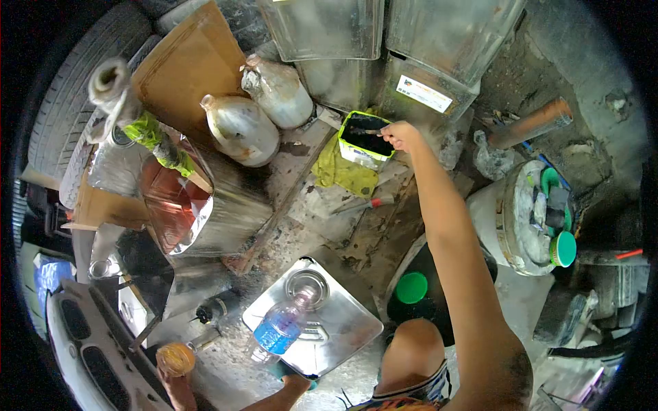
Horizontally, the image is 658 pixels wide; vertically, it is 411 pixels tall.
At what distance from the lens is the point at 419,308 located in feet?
1.752

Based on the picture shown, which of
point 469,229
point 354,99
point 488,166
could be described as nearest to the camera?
point 469,229

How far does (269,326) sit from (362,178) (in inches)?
20.96

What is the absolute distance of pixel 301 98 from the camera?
582mm

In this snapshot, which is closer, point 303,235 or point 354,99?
point 354,99

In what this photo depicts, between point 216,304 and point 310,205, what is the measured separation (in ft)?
1.537

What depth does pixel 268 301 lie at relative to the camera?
0.406 meters

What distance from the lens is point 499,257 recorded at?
44.9 cm

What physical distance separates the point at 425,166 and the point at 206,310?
70.6cm

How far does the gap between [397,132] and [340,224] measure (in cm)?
35.5

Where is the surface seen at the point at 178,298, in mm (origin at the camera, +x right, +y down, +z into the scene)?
(-499, 281, 480)

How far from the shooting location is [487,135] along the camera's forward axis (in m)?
0.688

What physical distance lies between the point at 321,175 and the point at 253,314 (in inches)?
18.71

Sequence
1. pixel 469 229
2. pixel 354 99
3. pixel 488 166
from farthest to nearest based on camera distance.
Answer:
1. pixel 488 166
2. pixel 354 99
3. pixel 469 229

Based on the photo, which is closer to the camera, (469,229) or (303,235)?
(469,229)

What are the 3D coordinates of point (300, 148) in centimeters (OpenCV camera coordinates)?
(-11.9, -20.5, 67.9)

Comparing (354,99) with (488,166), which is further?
(488,166)

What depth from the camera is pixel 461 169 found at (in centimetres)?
67.6

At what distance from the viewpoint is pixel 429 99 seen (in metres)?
0.443

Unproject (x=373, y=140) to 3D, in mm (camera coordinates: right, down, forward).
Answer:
(126, -235, 675)

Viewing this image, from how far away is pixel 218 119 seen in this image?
0.437 metres

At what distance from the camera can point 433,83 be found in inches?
15.28

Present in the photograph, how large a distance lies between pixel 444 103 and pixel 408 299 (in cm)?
53.9
